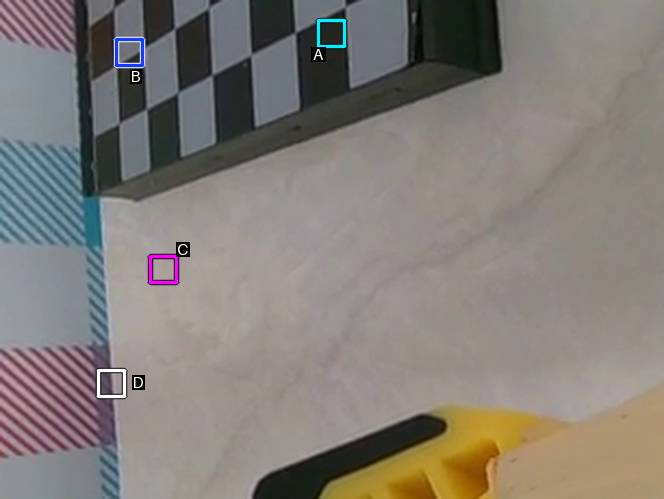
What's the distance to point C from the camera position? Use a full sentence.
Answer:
Judging by eye, point C is 629 mm from the camera.
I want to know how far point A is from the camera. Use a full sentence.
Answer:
Looking through the camera, point A is about 425 mm away.
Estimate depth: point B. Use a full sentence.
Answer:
In camera coordinates, point B has a depth of 588 mm.
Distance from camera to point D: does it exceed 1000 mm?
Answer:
no
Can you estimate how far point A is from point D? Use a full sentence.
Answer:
Point D and point A sit about 443 mm from each other.
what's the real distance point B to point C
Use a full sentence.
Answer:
In the real scene, point B and point C are separated by 151 mm, point to point.
